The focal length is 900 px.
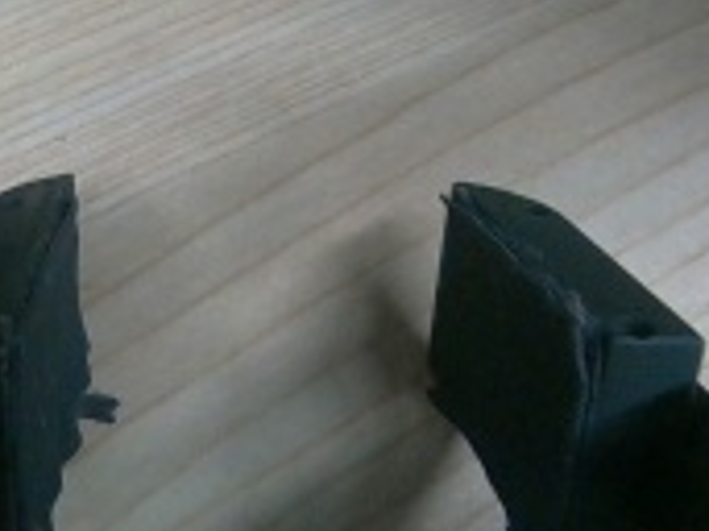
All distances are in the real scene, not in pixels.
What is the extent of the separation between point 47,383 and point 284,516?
3.7cm

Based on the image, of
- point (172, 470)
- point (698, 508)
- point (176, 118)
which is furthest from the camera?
point (176, 118)

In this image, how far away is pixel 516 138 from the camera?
13.1 cm

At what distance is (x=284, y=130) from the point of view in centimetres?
12.4

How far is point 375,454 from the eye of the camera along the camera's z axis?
108mm

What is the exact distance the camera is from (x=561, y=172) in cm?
13.0

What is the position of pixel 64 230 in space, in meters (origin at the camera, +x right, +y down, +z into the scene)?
(-0.028, -0.003, 0.084)

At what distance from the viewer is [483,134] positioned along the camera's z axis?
13.0 centimetres

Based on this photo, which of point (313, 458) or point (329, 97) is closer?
point (313, 458)

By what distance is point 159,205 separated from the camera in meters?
0.116

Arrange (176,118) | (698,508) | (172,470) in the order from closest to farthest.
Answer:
(698,508), (172,470), (176,118)

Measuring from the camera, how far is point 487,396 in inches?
3.49

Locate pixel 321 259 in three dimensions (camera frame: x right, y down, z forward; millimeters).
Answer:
(-5, -1, 117)

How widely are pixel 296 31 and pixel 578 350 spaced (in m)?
0.075

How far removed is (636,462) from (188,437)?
49mm

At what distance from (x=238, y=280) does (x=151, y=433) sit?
0.022 m

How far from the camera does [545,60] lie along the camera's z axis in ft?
0.451

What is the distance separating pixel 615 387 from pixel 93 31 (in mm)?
88

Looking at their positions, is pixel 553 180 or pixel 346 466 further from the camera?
pixel 553 180

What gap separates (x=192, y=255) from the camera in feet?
0.373

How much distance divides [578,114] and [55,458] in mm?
87

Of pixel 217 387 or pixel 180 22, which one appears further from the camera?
pixel 180 22

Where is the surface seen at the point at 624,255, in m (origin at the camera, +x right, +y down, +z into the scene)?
(0.034, -0.002, 0.126)
